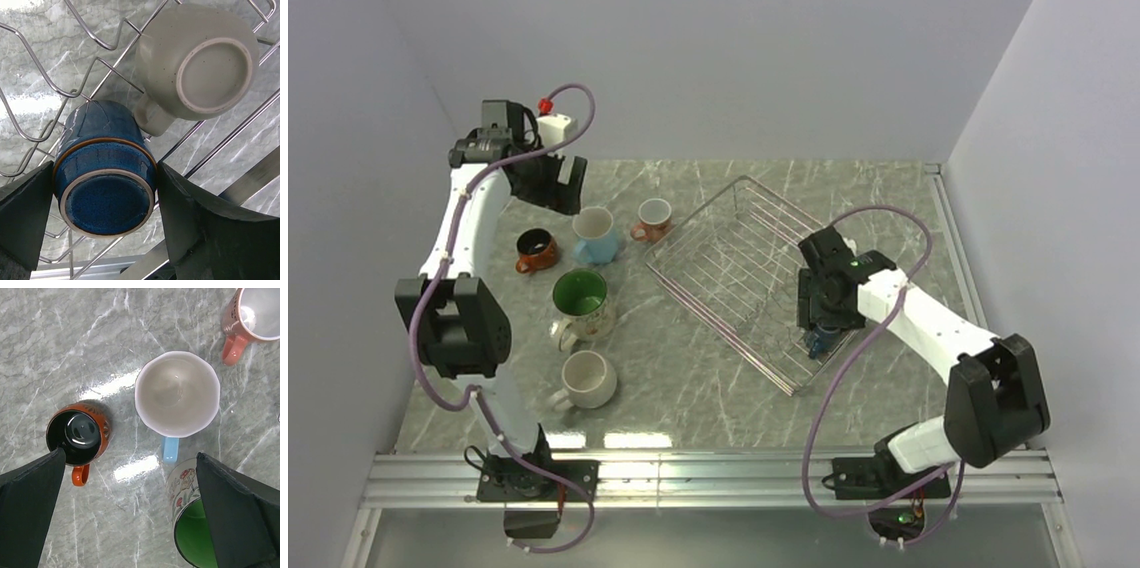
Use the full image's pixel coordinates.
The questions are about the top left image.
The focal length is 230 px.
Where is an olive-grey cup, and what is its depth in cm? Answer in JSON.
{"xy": [196, 64], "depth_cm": 11.4}
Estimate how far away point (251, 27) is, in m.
0.185
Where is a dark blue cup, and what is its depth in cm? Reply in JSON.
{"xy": [105, 199], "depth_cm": 12.1}
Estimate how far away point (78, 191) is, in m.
0.118
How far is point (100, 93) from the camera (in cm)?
20.2
